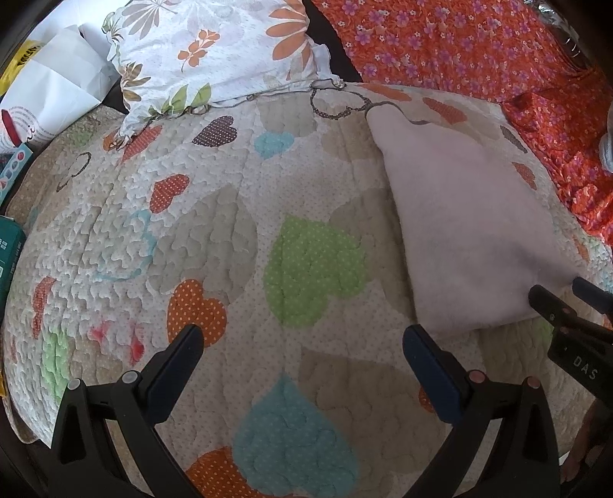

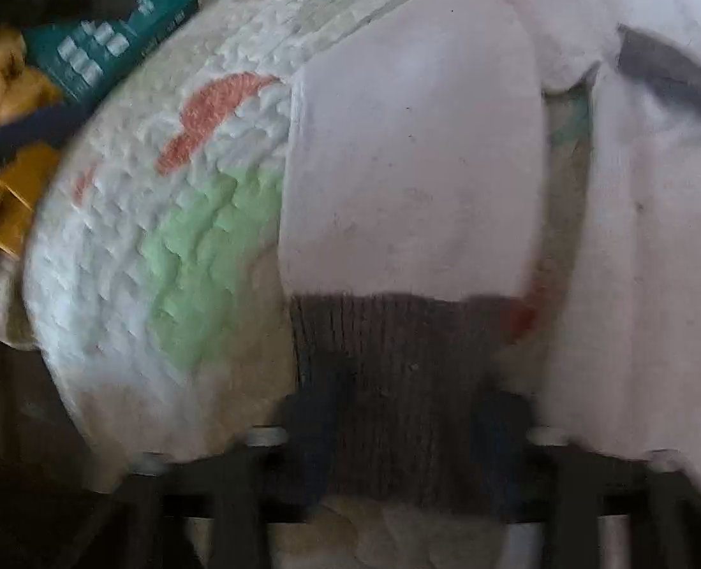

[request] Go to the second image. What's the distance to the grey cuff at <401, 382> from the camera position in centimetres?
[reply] Depth: 10.9cm.
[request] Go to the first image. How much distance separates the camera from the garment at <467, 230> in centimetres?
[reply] Around 12.9cm.
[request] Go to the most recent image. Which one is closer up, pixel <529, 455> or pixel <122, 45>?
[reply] It looks like pixel <529, 455> is nearer.
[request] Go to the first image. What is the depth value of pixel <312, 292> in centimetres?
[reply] The camera is 16.7cm from pixel <312, 292>.
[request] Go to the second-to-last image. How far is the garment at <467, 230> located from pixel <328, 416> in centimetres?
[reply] That's roughly 15.1cm.
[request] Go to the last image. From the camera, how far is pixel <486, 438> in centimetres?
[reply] 8.2cm.
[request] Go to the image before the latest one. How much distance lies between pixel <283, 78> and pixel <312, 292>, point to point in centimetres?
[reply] I get 36.0cm.
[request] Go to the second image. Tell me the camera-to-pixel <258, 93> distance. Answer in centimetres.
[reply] Maybe 20.8cm.
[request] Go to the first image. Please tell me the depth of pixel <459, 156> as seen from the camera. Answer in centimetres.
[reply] It's 20.8cm away.
